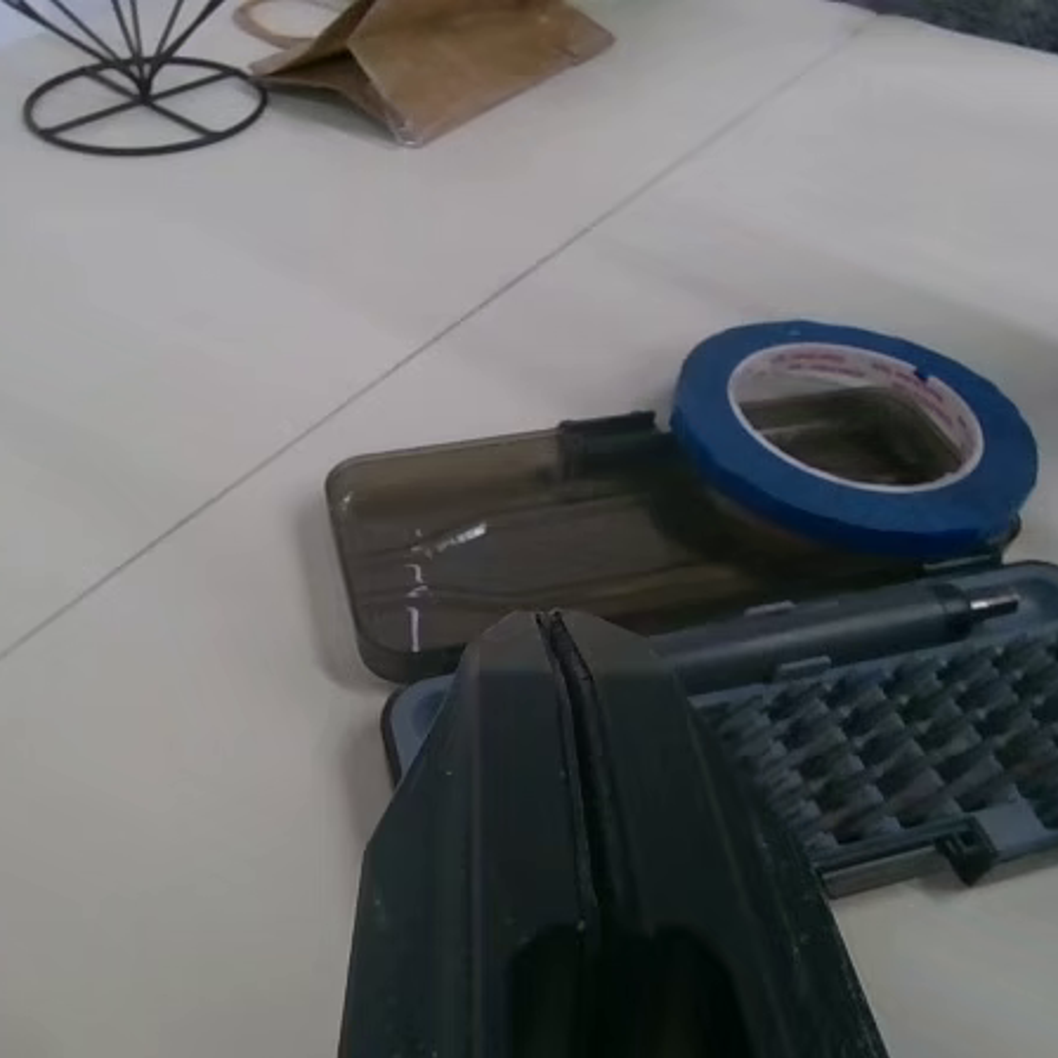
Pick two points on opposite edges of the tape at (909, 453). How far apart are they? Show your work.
True span: about 11.2 cm
Edges: (679, 389), (1034, 488)
Span in pixels = sqrt((1034 - 679)^2 + (488 - 389)^2) = 369 px
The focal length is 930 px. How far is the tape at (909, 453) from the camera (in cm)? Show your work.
Depth = focal length * true span / span in pixels = 930 * 11.2 / 369 = 28.2 cm
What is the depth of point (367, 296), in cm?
38.7
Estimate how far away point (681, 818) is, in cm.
6.3
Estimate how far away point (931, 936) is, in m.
0.21
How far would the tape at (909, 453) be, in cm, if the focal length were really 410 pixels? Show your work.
Depth = focal length * true span / span in pixels = 410 * 11.2 / 369 = 12.4 cm
